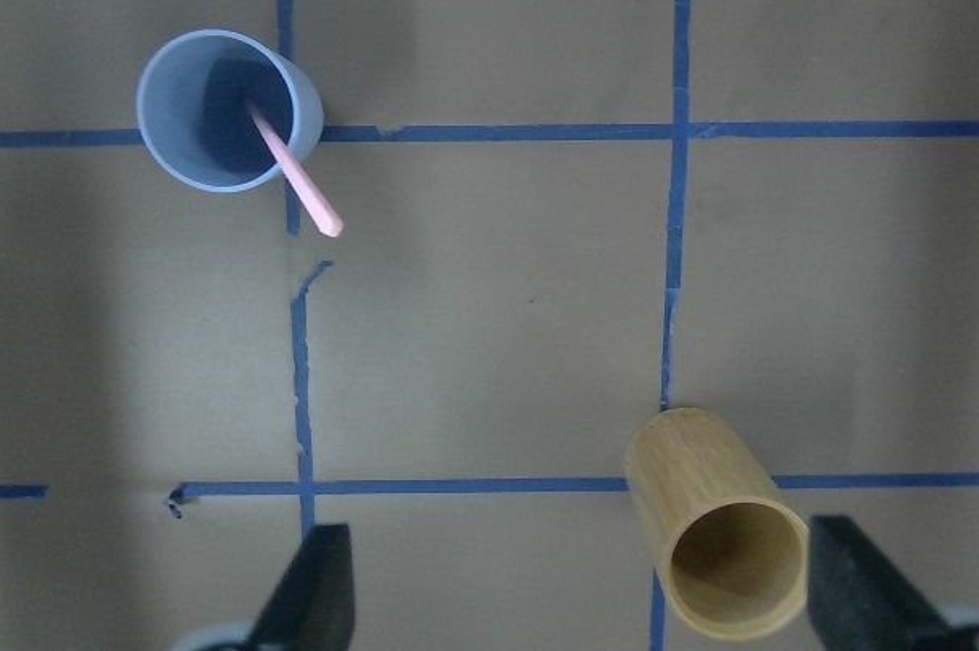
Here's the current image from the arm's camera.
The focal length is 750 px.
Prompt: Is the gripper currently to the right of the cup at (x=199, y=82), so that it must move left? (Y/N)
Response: Y

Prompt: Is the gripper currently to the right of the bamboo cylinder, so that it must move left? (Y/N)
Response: N

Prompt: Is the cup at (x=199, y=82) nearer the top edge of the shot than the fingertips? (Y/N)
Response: Y

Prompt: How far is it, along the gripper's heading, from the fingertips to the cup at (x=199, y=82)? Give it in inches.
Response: 10.5 inches

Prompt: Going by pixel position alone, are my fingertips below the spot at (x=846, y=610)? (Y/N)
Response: N

